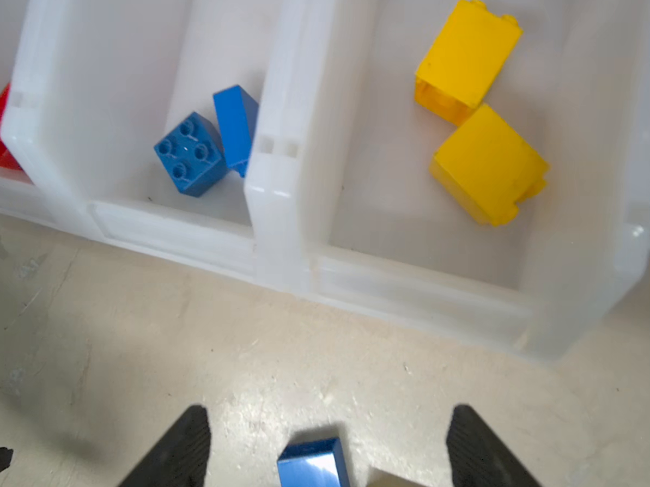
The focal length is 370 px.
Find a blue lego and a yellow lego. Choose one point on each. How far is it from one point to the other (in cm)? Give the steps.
Blue lego: pixel (188, 150), depth ≈ 20.8 cm
Yellow lego: pixel (456, 73), depth ≈ 16.7 cm
Gap across the image ≈ 13.9 cm
Depth gap = 20.8 − 16.7 = 4.1 cm
Distance = √(gap across the image² + depth gap²) = √(13.9² + 4.1²) = 14.5 cm
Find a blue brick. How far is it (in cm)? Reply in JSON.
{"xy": [235, 105], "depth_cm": 19.3}
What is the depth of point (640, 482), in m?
0.170
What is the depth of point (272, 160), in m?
0.136
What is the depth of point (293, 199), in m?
0.135
